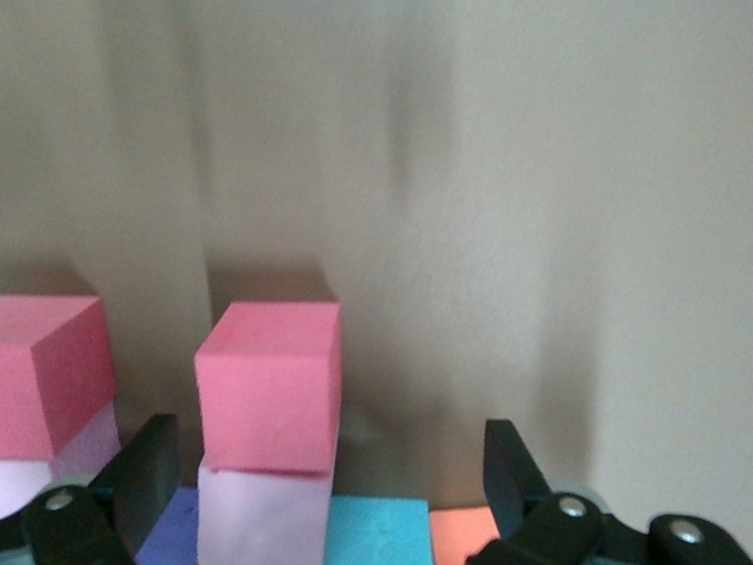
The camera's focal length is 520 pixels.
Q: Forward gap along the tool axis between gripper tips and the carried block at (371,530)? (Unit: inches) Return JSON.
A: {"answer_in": 4.4}
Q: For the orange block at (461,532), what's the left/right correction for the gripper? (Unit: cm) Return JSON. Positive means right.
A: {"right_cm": 6.6}
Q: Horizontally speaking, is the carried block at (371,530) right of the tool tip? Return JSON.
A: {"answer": true}
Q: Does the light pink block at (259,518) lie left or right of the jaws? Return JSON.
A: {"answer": "left"}
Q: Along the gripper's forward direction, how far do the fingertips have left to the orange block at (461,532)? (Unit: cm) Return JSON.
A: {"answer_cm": 12.9}
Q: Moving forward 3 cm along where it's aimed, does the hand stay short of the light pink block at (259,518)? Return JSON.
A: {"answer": true}
